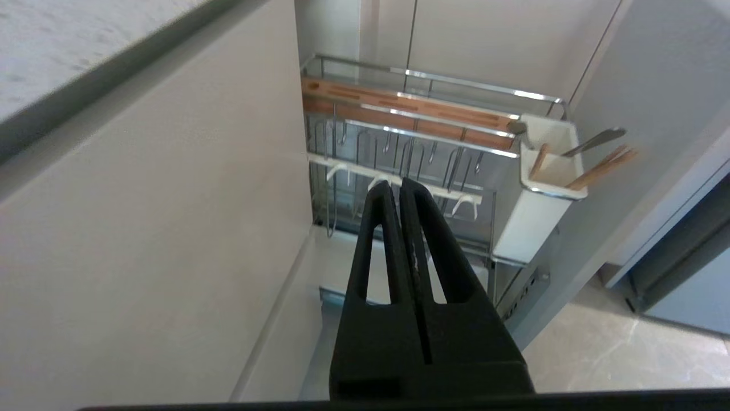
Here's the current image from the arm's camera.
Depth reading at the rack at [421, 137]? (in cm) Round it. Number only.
58
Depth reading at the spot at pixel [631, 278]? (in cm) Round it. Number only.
102
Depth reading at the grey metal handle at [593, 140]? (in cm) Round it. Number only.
46
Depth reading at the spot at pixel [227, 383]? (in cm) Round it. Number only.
38
